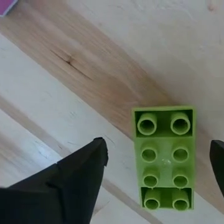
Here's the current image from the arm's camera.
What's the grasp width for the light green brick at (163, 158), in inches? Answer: 1.2
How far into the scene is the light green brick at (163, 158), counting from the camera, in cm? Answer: 10.8
